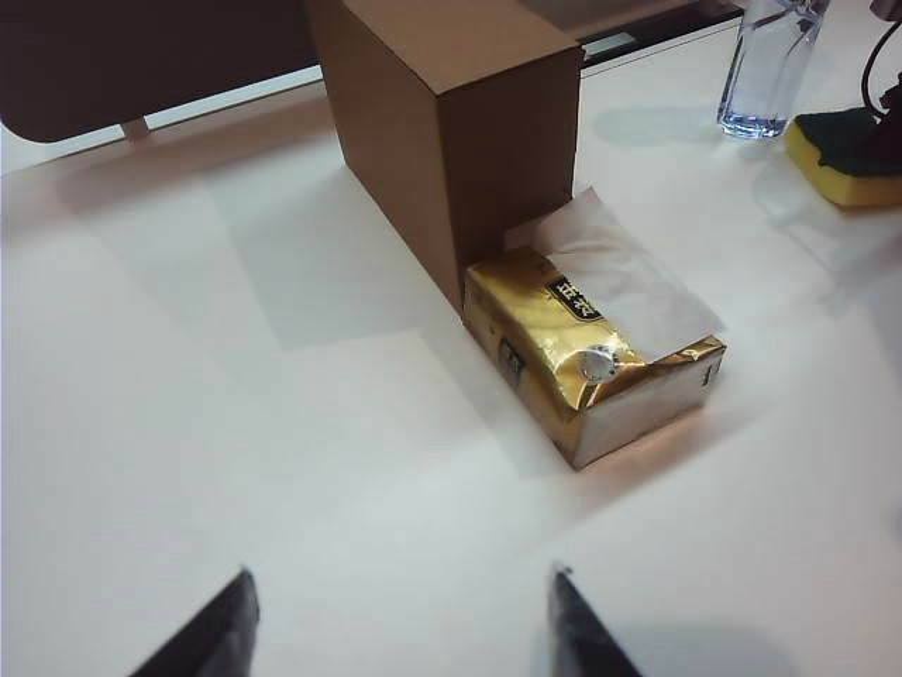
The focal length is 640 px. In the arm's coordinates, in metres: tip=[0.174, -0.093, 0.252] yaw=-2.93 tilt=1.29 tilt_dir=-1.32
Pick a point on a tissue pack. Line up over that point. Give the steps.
Tissue pack: at (592, 353)
Going straight down, the gripper lands: below the picture
Gap right in the picture ≈ 0.060 m
Gap up in the picture ≈ 0.203 m
Picture right, in the arm's axes = (cos(yaw), sin(yaw)) = (cos(-2.93), sin(-2.93)) = (-0.978, -0.210)
Picture up, in the arm's axes = (-sin(yaw), cos(yaw)) = (0.210, -0.978)
Move = gap right × picture right + gap up × picture up = 0.060 × (-0.978, -0.210) + 0.203 × (0.210, -0.978) = (-0.016, -0.211) m
Target = tip + move = (0.174, -0.093) + (-0.016, -0.211) = (0.158, -0.304) m
Distance to move = √((-0.016)² + (-0.211)²) = 0.212 m
Lined up before the move (within 0.02 m)? 0.212 ≥ 0.02, so no
